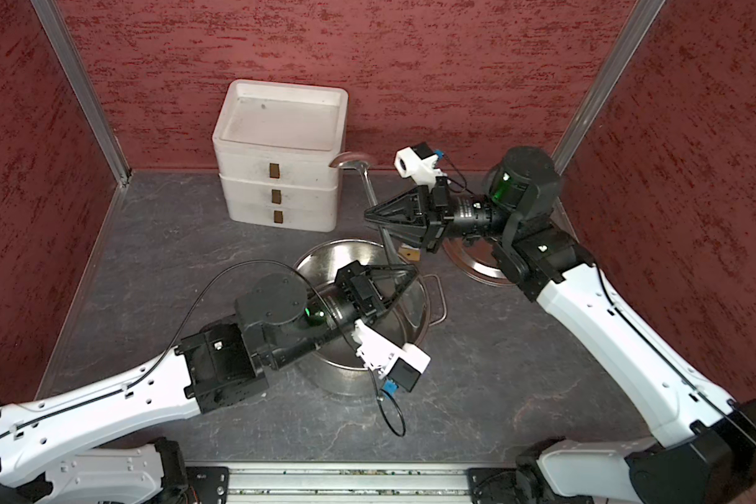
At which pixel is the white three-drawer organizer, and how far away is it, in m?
(277, 146), 0.936 m
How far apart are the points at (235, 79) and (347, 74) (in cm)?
25.9
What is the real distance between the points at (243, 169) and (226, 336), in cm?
55.1
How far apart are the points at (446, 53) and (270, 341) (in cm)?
79.8
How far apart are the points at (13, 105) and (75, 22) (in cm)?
23.6
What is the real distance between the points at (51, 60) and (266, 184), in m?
0.521
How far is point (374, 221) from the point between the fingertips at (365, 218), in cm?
1.7
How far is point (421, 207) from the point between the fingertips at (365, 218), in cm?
7.3
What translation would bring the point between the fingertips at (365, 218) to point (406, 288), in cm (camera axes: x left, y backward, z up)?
-4.3, 5.2, -8.3
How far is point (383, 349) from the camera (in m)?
0.496
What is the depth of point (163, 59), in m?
1.006
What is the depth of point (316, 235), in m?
1.100
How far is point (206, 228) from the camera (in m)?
1.112
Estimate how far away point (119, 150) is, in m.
1.201
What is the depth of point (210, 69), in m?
1.024
